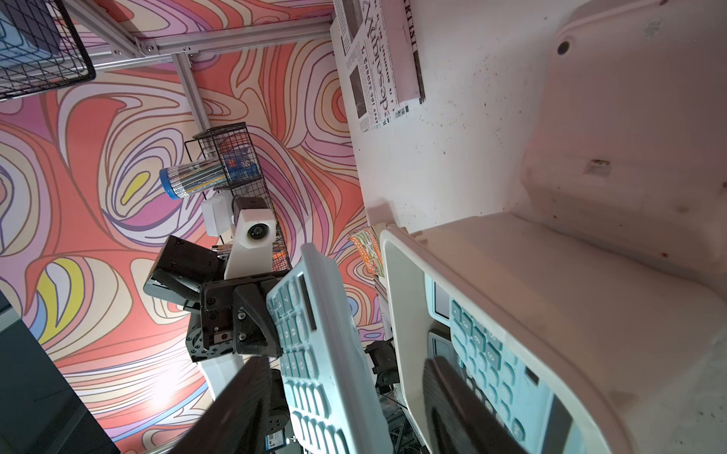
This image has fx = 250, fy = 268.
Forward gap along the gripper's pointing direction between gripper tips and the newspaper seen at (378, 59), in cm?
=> Approx. 39.4 centimetres.
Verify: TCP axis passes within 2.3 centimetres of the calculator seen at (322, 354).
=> No.
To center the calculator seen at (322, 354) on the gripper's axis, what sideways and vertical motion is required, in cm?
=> Left 1.8 centimetres, then down 4.5 centimetres.
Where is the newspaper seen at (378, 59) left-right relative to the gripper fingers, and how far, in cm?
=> Right 3.7 centimetres.
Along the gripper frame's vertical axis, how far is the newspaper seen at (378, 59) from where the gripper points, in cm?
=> Up 12.8 centimetres.
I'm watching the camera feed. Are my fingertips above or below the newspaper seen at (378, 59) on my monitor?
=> Below.
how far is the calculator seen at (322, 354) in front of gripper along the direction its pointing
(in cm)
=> Approx. 4.2 centimetres.
